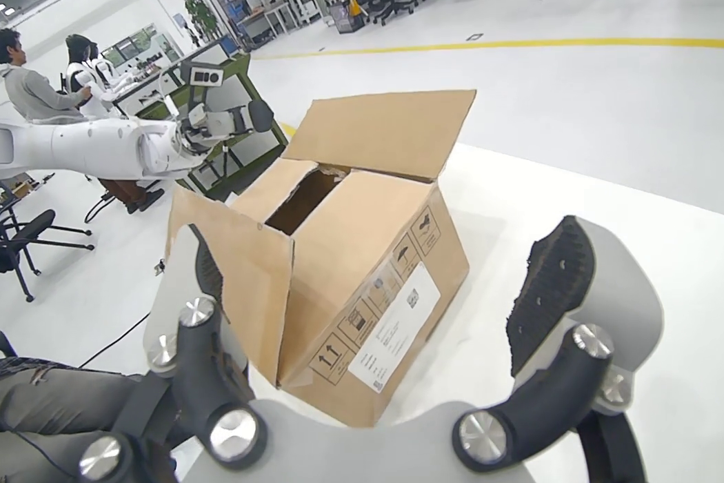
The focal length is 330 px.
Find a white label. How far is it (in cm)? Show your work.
Position in the image: (402, 321)
Endpoints: (362, 381), (432, 279)
Size in pixels = sqrt((432 - 362)^2 + (381 - 279)^2) = 124 px
True size: about 12.5 cm
Depth = focal length * true size / size in pixels = 330 * 12.5 / 124 = 33.3 cm
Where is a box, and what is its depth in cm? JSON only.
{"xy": [340, 259], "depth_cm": 31.5}
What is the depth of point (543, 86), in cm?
185.6
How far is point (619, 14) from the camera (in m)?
2.116
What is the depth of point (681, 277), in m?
0.319
